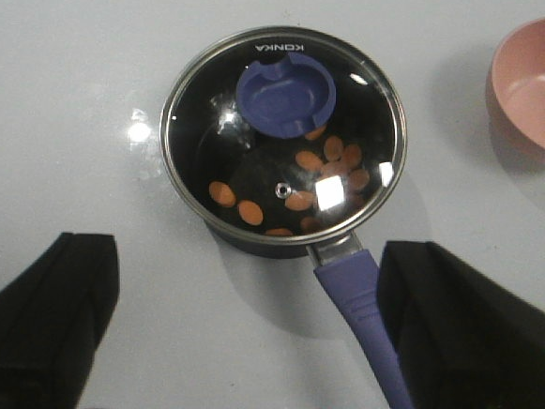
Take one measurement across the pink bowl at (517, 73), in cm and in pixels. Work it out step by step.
Physical size ~ 9.9 cm
Edges: (515, 30), (515, 146)
Size in the image = 146 - 30 = 116 px
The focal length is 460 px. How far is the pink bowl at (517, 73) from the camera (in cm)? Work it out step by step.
Distance = focal length * physical size / size in the image = 460 * 9.9 / 116 = 39.3 cm
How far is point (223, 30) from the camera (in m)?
0.469
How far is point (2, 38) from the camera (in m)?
0.475
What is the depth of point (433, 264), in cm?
9.7
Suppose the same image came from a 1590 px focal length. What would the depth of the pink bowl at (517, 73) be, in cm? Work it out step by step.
Distance = focal length * physical size / size in the image = 1590 * 9.9 / 116 = 135.7 cm
